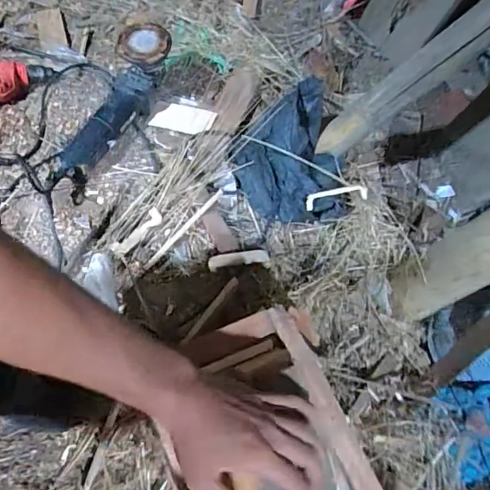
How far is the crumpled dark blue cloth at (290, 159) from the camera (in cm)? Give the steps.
Edges: (306, 77), (334, 218)
Real span ≈ 23.7 cm
Span in the image = √((334 − 306)² + (218 − 77)²) = 144 px
Focal length ≈ 450 px
Depth = focal length × real span / span in the image = 450 × 23.7 / 144 = 74.1 cm
